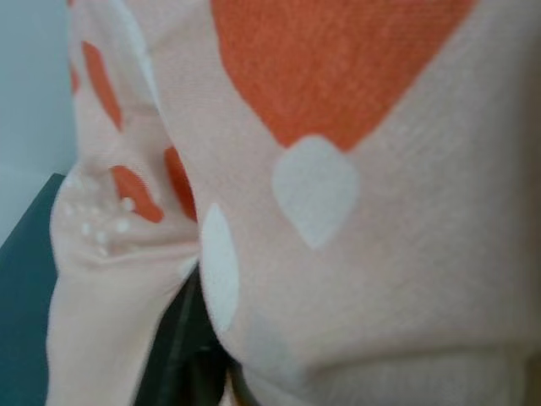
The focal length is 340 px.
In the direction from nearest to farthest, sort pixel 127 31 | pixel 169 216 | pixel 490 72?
1. pixel 490 72
2. pixel 127 31
3. pixel 169 216

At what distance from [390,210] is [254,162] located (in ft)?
0.083

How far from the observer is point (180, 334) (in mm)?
67

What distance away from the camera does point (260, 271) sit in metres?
0.063

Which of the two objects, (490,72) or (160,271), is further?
(160,271)

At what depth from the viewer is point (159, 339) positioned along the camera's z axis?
2.73 inches

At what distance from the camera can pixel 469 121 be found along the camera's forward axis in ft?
0.179

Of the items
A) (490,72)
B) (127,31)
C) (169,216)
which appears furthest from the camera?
(169,216)

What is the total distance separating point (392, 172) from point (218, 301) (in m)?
0.042

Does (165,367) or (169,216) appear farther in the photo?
(169,216)

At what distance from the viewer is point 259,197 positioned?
2.43 inches

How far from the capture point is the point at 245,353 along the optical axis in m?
0.066

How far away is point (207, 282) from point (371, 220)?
0.117 feet

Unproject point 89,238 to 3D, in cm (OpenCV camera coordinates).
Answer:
(-7.0, 1.5, 13.1)

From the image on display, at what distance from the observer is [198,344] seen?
6.6cm

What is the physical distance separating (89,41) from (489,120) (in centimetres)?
11.8

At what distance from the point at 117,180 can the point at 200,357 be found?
0.081 m

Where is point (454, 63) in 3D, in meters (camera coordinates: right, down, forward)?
(0.028, -0.021, 0.053)

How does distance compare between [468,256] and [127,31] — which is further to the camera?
[127,31]

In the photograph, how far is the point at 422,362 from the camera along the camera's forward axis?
60mm

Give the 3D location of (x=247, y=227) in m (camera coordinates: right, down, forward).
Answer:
(-0.004, 0.005, 0.064)

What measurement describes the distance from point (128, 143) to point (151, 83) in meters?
0.040

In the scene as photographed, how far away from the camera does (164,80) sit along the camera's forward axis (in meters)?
0.075
